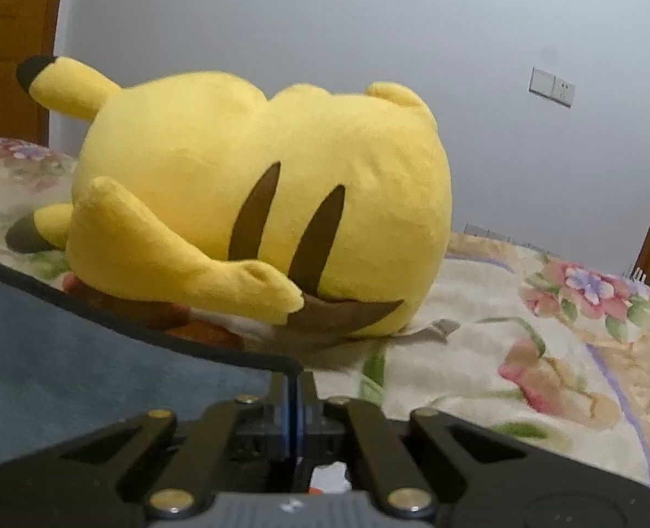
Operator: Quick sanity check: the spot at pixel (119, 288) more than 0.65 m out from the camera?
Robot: No.
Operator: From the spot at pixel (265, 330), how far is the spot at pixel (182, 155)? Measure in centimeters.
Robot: Approximately 17.1 cm.
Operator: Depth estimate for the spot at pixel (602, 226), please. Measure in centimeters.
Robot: Approximately 125.3 cm.
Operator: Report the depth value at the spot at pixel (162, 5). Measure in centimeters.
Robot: Approximately 119.7 cm.
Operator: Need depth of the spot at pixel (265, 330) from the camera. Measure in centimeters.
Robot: Approximately 35.9 cm.
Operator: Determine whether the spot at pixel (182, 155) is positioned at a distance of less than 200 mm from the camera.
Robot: No.
